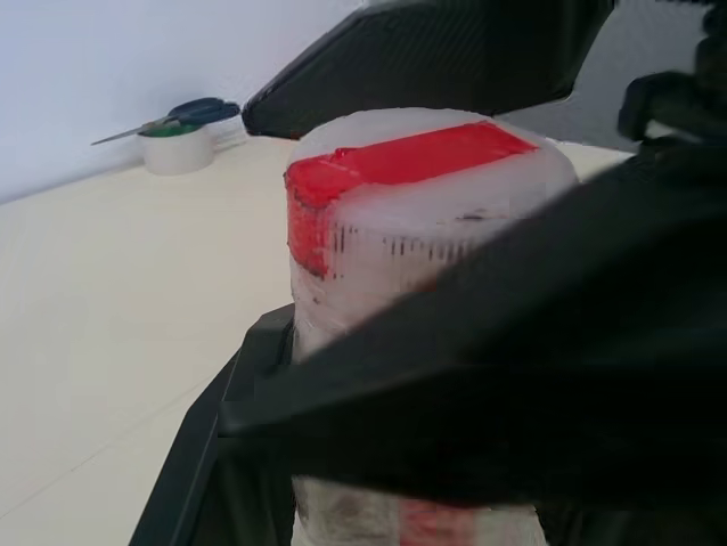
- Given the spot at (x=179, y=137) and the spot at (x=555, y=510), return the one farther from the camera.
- the spot at (x=179, y=137)
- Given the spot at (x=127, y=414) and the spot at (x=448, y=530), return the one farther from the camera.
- the spot at (x=127, y=414)
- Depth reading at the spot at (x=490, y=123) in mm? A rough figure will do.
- approximately 71mm
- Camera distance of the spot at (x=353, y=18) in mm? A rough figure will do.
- approximately 73mm
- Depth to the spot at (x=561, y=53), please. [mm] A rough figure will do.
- approximately 84mm
